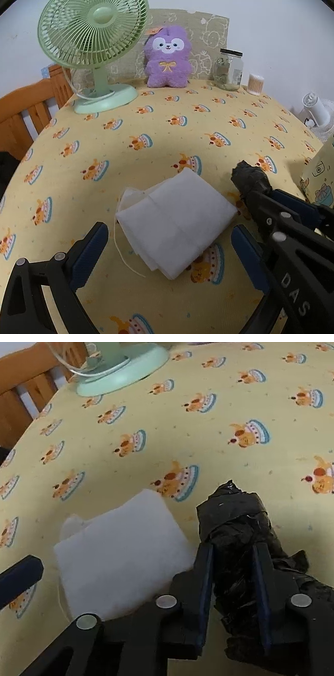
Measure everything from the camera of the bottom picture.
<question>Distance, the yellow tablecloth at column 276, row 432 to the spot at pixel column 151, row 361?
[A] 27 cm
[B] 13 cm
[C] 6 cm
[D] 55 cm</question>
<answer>[A]</answer>
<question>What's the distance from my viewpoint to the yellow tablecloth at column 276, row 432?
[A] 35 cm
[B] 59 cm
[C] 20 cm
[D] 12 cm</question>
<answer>[C]</answer>
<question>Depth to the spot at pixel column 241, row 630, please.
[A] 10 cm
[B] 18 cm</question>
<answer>[A]</answer>
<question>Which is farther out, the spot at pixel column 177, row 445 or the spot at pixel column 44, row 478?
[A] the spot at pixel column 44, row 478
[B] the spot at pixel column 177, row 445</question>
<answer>[A]</answer>
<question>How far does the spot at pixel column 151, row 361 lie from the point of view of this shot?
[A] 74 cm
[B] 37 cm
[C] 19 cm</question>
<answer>[B]</answer>
